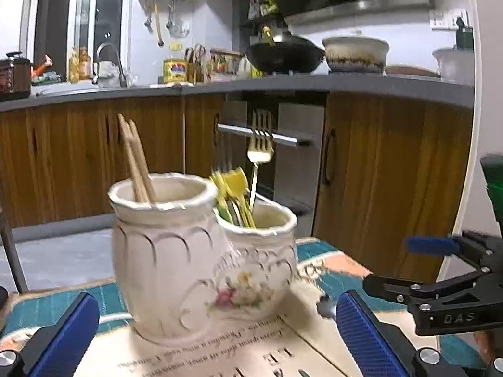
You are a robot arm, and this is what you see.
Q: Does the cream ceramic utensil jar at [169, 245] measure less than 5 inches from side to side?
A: Yes
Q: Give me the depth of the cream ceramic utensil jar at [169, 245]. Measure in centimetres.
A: 20.2
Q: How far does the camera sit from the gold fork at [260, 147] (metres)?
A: 0.332
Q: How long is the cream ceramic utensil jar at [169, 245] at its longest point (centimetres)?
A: 15.3
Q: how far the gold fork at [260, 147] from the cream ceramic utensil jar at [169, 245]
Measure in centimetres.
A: 18.3
